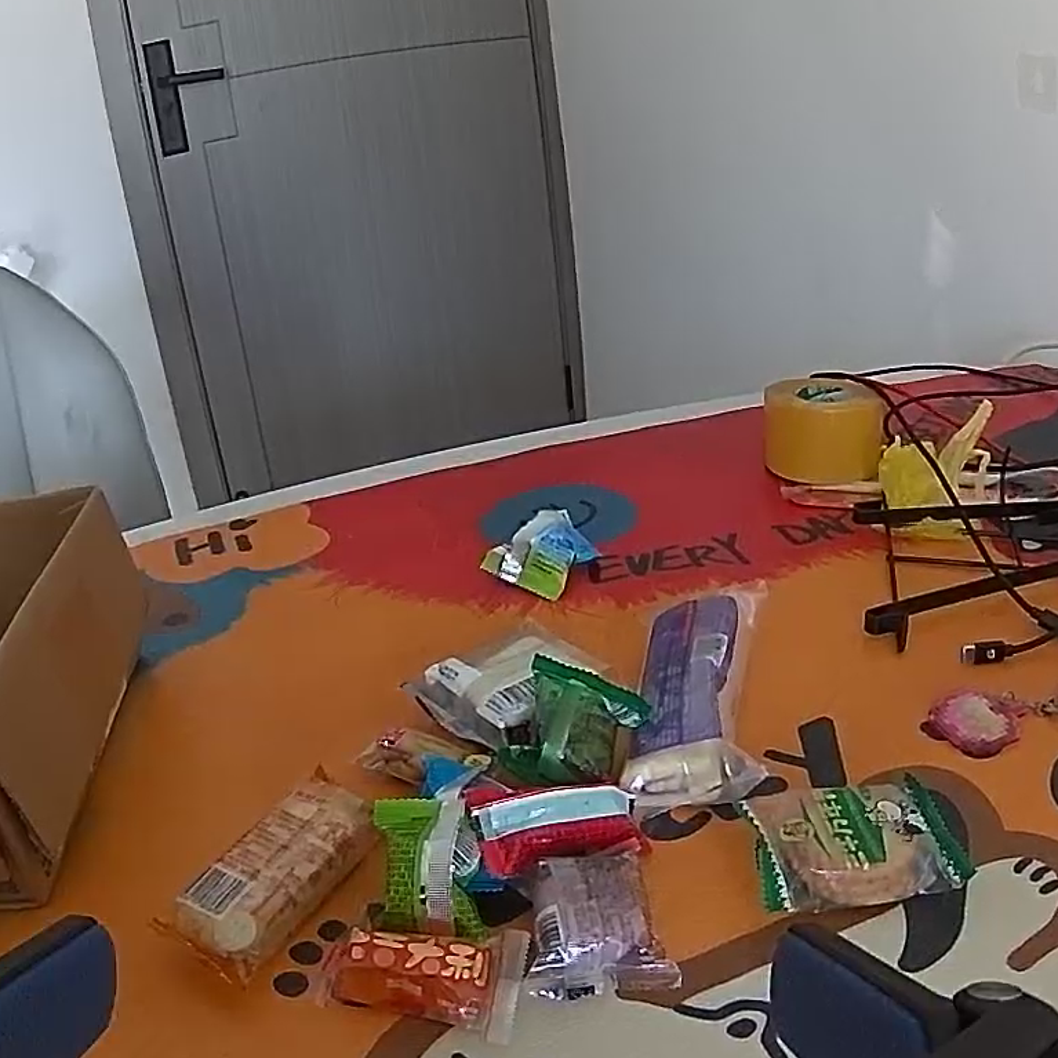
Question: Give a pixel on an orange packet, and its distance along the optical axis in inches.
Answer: column 422, row 971, 12.1 inches

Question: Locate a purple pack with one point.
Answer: column 698, row 654

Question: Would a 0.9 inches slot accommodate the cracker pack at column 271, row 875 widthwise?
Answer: no

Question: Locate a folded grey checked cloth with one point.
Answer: There isn't a folded grey checked cloth in this view.

